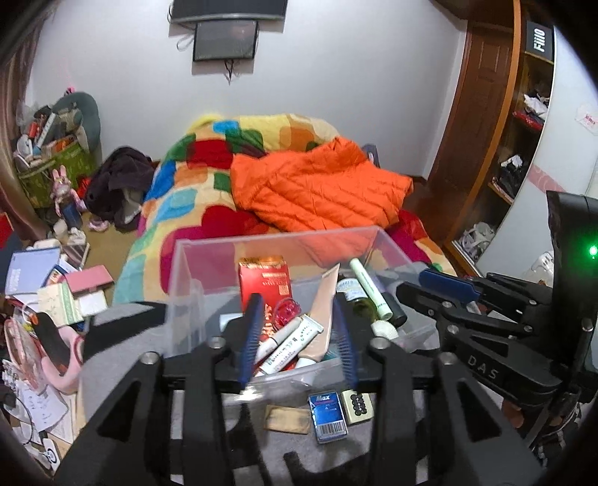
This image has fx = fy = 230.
What's the camera depth reading for the white tube @ [289, 347]? (in inches) Digits only.
Answer:
7.8
Given the small cream case @ [356, 405] and the red box @ [265, 284], return the one closer to the camera.
Answer:
small cream case
How far is it from the surface at [360, 241] over to the red box @ [265, 284]? (in inches) Digits only.
Answer:
5.6
The tan packet @ [286, 419] and the surface at [229, 114]: how much farther off is the second one? (in inches) Digits only.
Answer:
48.7
